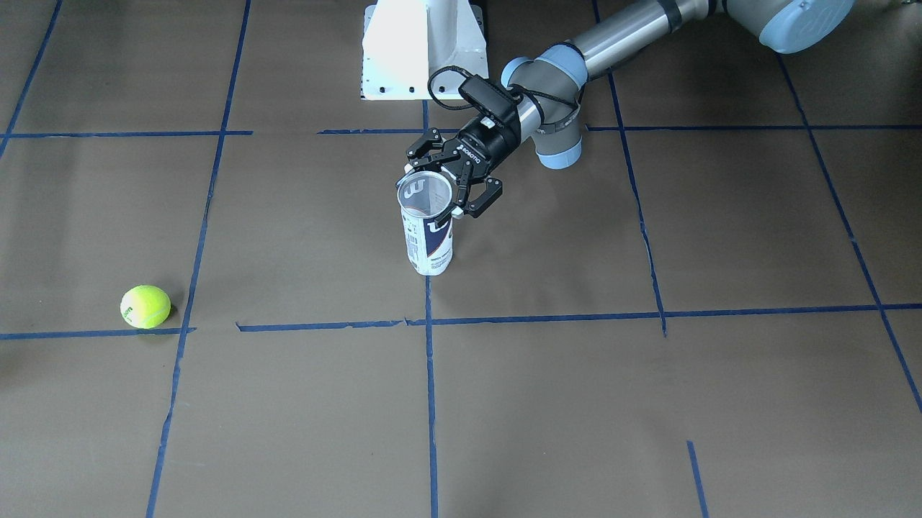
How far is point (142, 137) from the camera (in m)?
0.961
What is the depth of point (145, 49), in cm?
105.2
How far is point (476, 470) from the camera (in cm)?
74.4
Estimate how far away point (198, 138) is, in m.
0.964
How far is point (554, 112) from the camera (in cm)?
74.2
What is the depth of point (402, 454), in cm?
74.9
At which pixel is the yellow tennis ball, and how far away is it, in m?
(141, 306), 0.759 m
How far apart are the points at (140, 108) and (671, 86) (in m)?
1.091
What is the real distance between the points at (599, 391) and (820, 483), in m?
0.349
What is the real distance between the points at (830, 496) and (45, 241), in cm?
133.5
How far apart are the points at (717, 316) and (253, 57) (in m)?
1.049
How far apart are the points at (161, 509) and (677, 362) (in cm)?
81.1
